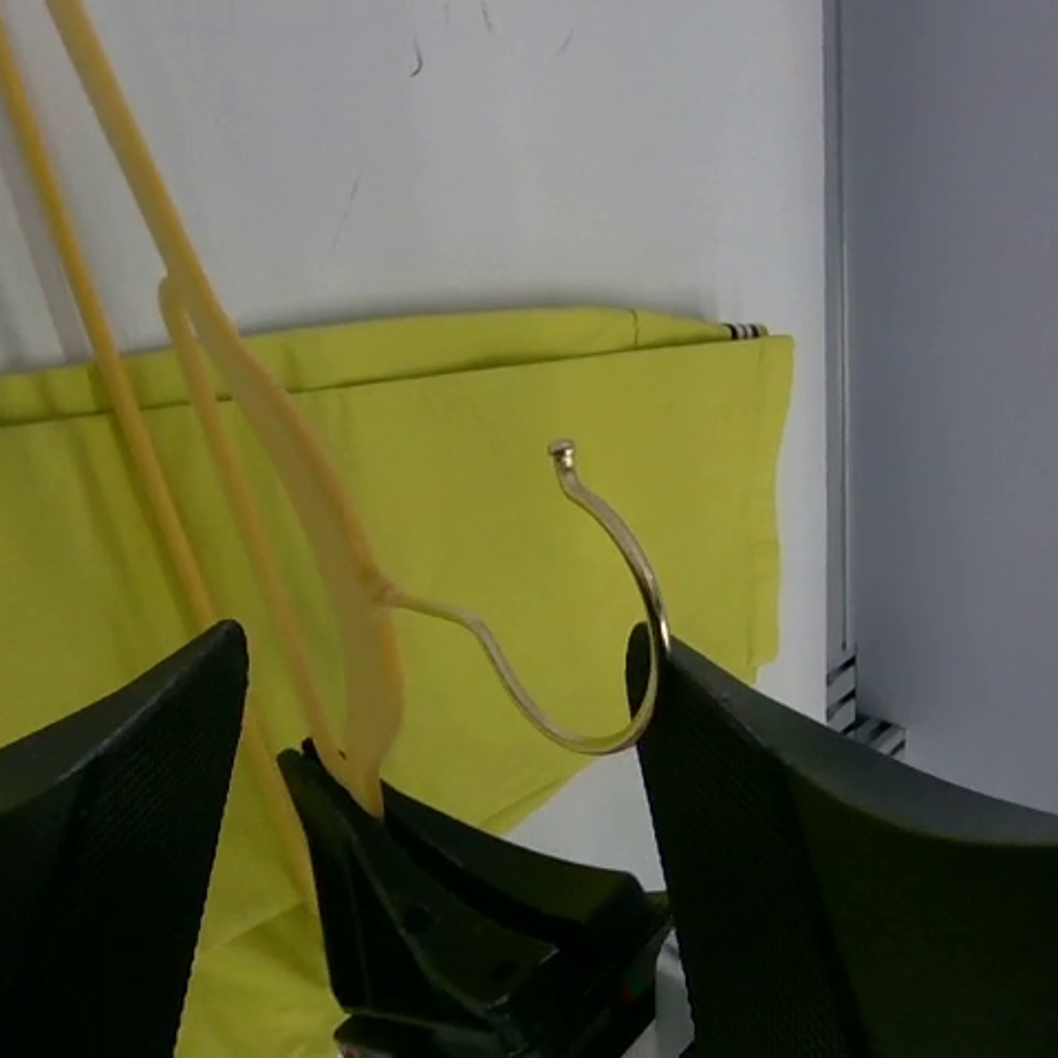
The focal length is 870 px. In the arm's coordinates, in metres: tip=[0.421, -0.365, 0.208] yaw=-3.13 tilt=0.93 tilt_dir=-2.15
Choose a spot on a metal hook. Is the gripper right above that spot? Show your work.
Metal hook: pixel (657, 660)
Spot straight below the gripper: (119, 525)
Error right in the picture ≈ 0.015 m
Error up in the picture ≈ 0.002 m
Picture right, in the arm's axes = (cos(yaw), sin(yaw)) = (cos(-3.13), sin(-3.13)) = (-1.000, -0.012)
Picture up, in the arm's axes = (-sin(yaw), cos(yaw)) = (0.012, -1.000)
Move = error right × picture right + error up × picture up = 0.015 × (-1.000, -0.012) + 0.002 × (0.012, -1.000) = (-0.015, -0.002) m
New position = tip + move = (0.421, -0.365) + (-0.015, -0.002) = (0.406, -0.367) m
Distance to move = √((-0.015)² + (-0.002)²) = 0.015 m
Lined up (within 0.02 m)? 0.015 < 0.02, so yes
